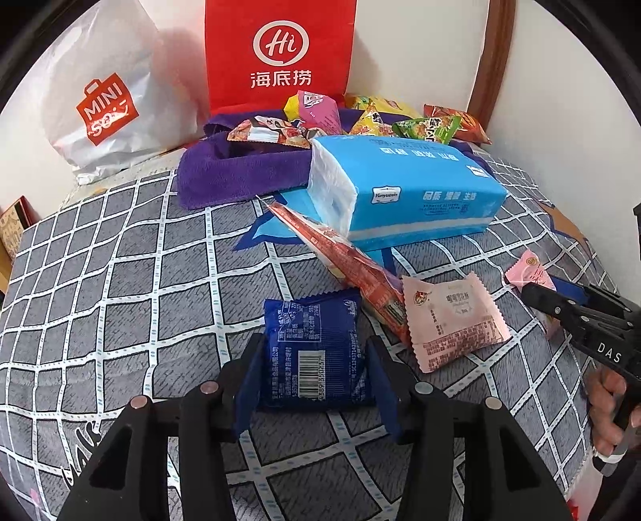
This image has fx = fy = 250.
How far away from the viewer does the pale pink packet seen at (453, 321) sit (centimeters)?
Approximately 11.6 cm.

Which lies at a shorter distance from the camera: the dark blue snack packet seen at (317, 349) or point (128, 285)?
I'd say the dark blue snack packet seen at (317, 349).

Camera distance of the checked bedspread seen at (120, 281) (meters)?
It's roughly 0.137 m from the lens.

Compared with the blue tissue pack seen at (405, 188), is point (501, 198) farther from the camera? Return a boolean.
true

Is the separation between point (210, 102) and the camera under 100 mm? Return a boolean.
false

